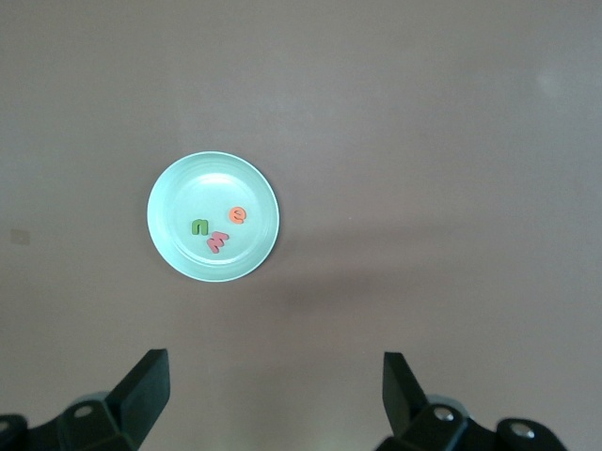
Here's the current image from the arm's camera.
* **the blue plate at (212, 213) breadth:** 197 mm.
